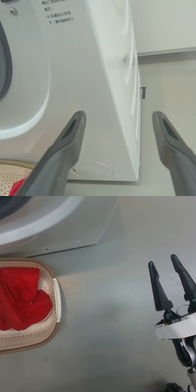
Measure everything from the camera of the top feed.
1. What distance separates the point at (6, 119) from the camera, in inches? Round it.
Around 12 in
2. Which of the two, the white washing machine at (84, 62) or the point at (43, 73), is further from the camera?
The point at (43, 73)
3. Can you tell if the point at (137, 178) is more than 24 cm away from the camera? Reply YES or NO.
YES
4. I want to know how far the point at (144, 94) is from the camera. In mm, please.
Around 636 mm
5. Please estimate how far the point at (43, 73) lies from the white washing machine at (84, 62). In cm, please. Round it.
Around 6 cm
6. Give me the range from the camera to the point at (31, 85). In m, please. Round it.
Around 0.25 m
